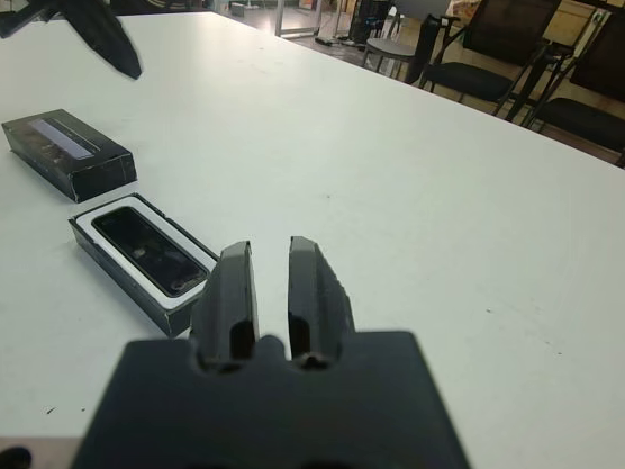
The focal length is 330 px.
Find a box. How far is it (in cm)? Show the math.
Position in the image: (129, 268)
Edge pixels: (118, 283), (178, 225)
Apparent size = sqrt((178 - 118)^2 + (283 - 225)^2) = 83 px
True size: about 5.1 cm
Distance from the camera = focal length * true size / apparent size = 330 * 5.1 / 83 = 20.3 cm
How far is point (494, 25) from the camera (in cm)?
194.5
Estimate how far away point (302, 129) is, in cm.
40.1
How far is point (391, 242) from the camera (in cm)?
27.0
